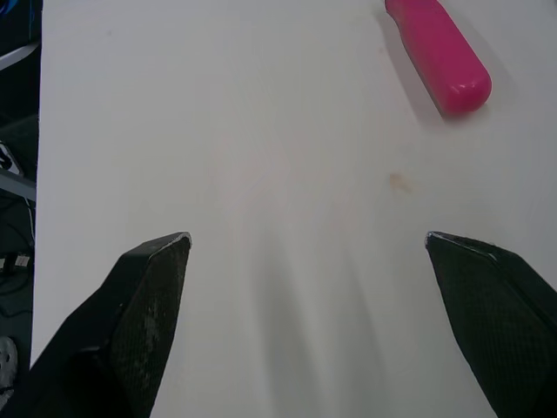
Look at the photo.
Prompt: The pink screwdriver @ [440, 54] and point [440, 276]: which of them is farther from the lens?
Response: pink screwdriver @ [440, 54]

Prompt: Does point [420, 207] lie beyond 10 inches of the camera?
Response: no

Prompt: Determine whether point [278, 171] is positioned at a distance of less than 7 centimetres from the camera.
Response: no

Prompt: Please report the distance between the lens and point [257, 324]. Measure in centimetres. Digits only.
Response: 15.6

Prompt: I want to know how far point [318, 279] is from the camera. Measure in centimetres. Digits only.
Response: 15.6

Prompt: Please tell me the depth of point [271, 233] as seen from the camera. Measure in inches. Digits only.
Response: 6.6

